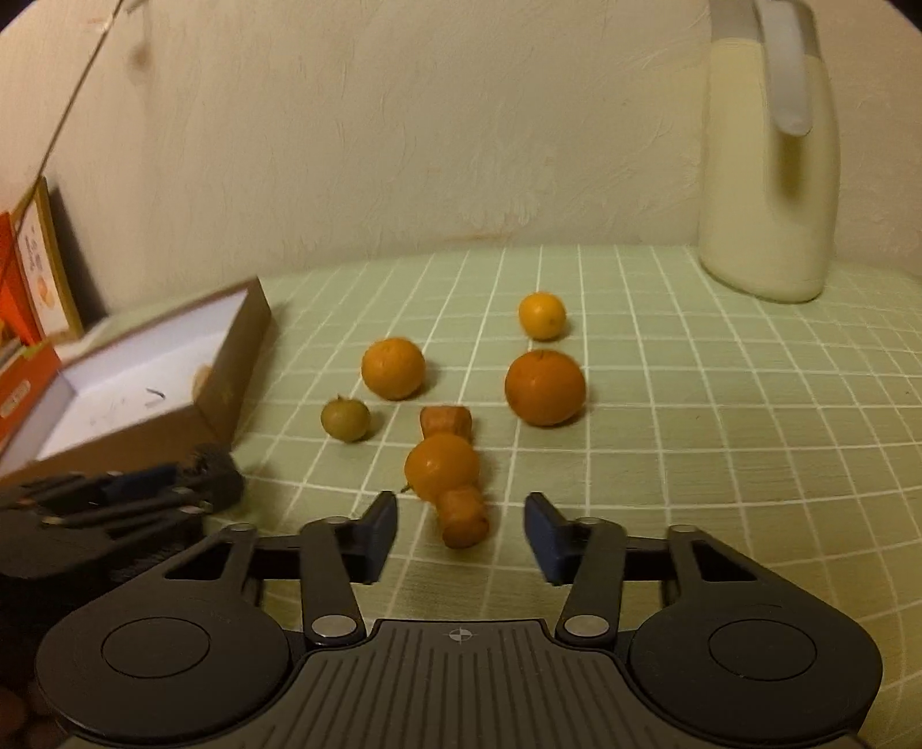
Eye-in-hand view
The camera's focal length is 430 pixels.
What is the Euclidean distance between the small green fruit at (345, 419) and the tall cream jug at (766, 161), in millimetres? Close to 341 mm.
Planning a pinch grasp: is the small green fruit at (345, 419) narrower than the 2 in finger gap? yes
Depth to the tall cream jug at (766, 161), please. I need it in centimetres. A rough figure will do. Close to 22 cm.
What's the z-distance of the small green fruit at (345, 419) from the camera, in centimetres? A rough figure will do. It's about 23 cm away.
